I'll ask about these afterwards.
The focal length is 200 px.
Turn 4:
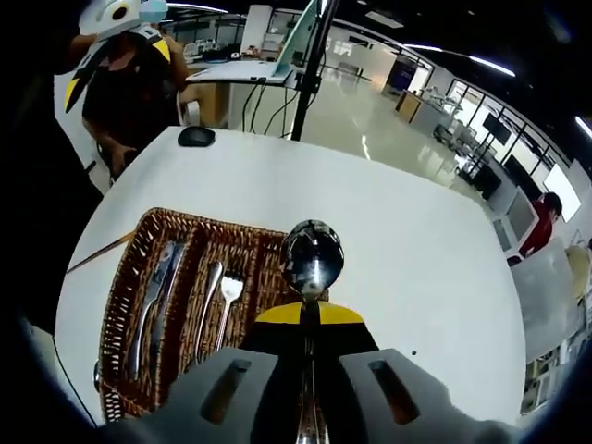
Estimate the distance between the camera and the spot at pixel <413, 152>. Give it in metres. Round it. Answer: 2.88 meters
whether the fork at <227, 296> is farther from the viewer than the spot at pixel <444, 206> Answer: no
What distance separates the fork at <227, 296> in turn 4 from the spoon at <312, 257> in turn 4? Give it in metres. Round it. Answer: 0.14 meters
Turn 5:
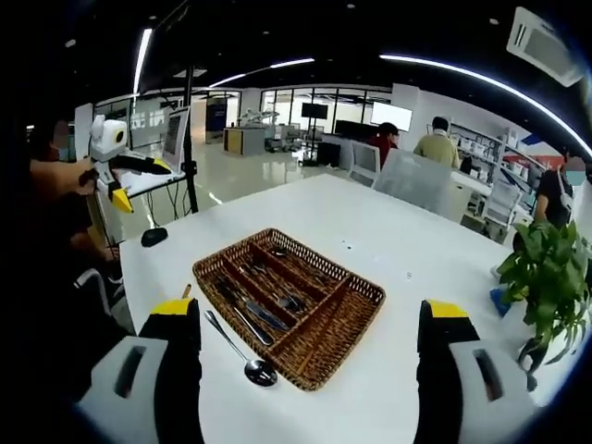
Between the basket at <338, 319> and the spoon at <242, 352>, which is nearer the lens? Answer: the spoon
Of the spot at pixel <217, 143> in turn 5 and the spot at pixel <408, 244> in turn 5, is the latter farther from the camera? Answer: no
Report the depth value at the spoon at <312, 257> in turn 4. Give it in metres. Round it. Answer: 0.13 meters
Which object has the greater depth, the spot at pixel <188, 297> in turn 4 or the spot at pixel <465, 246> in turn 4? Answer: the spot at pixel <465, 246> in turn 4
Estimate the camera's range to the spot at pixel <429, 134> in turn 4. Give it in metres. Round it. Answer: 3.95 meters
